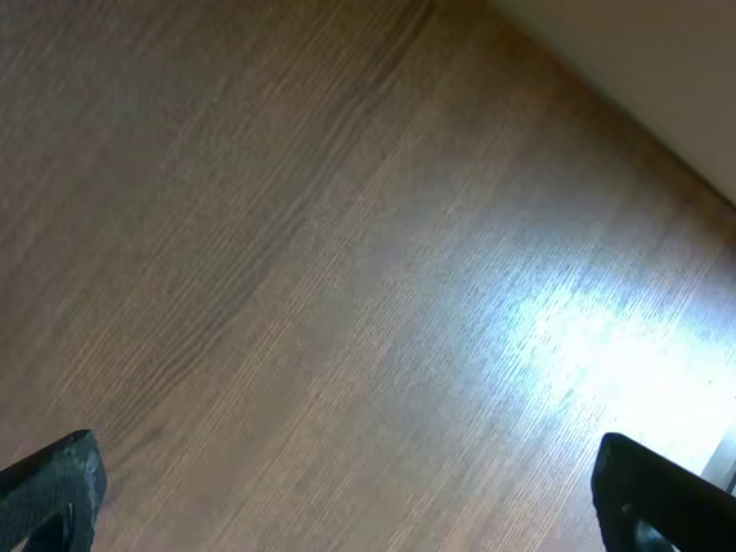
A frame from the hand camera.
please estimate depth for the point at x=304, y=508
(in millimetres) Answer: Approx. 347 millimetres.
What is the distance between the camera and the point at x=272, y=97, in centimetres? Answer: Approx. 33.1 centimetres.
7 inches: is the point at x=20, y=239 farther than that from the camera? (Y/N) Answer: Y.
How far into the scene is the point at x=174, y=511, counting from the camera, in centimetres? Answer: Approx. 33.0 centimetres.
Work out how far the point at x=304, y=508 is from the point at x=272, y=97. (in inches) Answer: Approx. 11.2 inches.
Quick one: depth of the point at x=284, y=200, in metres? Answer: Approx. 0.336 metres.
